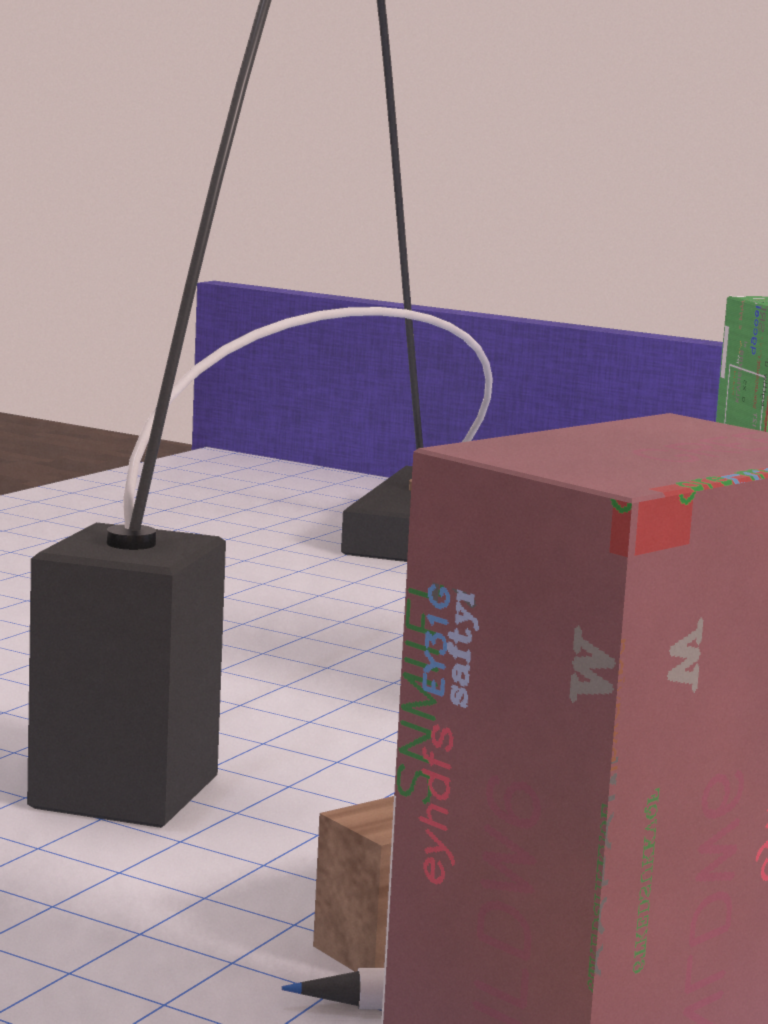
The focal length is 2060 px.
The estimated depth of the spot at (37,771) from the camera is 27.6 inches.
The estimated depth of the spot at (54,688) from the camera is 27.3 inches.
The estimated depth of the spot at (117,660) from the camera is 27.0 inches.
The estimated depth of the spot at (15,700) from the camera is 32.3 inches.
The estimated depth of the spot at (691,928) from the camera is 17.8 inches.
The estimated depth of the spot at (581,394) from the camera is 47.7 inches.
